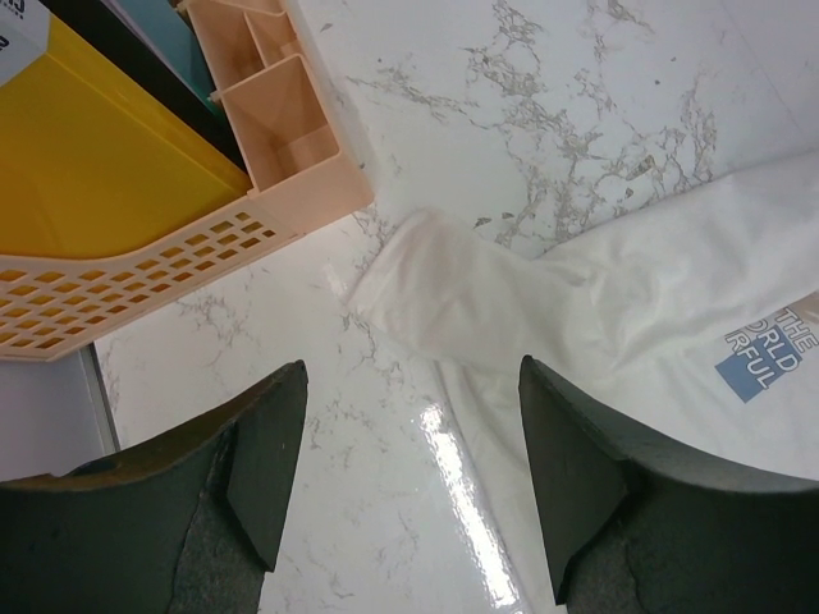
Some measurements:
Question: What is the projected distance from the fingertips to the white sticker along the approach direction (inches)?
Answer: Close to 4.6in.

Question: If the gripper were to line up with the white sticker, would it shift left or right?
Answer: From what I can see, left.

